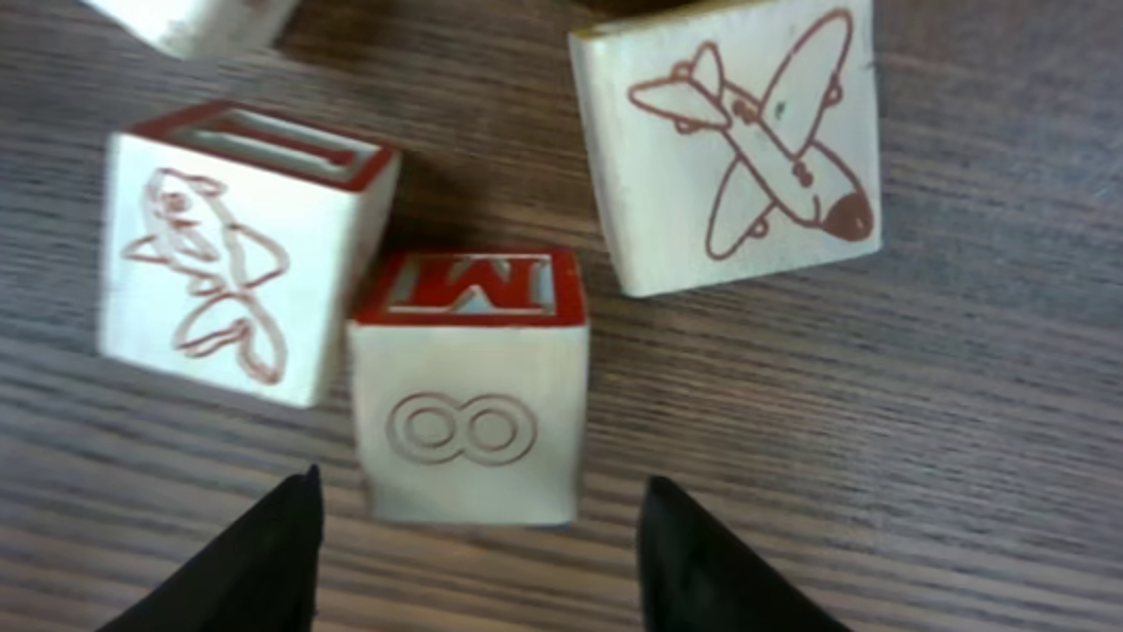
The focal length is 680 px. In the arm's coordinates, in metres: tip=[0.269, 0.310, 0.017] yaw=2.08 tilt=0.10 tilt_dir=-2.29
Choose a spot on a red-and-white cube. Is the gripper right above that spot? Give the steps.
Red-and-white cube: at (471, 324)
Where the gripper would land: (478, 508)
Error right in the picture ≈ -0.001 m
Error up in the picture ≈ 0.029 m
Picture right, in the arm's axes = (cos(yaw), sin(yaw)) = (cos(2.08), sin(2.08)) = (-0.487, 0.873)
Picture up, in the arm's axes = (-sin(yaw), cos(yaw)) = (-0.873, -0.487)
Move = error right × picture right + error up × picture up = -0.001 × (-0.487, 0.873) + 0.029 × (-0.873, -0.487) = (-0.025, -0.015) m
Goal = tip + move = (0.269, 0.310) + (-0.025, -0.015) = (0.244, 0.295) m
Distance to move = √((-0.025)² + (-0.015)²) = 0.029 m
Lined up (within 0.02 m)? 0.029 ≥ 0.02, so no
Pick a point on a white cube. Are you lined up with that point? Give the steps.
White cube: at (250, 194)
Where the gripper would land: (478, 508)
Error right in the picture ≈ -0.026 m
Error up in the picture ≈ 0.046 m
Picture right, in the arm's axes = (cos(yaw), sin(yaw)) = (cos(2.08), sin(2.08)) = (-0.487, 0.873)
Picture up, in the arm's axes = (-sin(yaw), cos(yaw)) = (-0.873, -0.487)
Move = error right × picture right + error up × picture up = -0.026 × (-0.487, 0.873) + 0.046 × (-0.873, -0.487) = (-0.027, -0.045) m
Goal = tip + move = (0.269, 0.310) + (-0.027, -0.045) = (0.242, 0.265) m
Distance to move = √((-0.027)² + (-0.045)²) = 0.052 m
Lined up (within 0.02 m)? 0.052 ≥ 0.02, so no
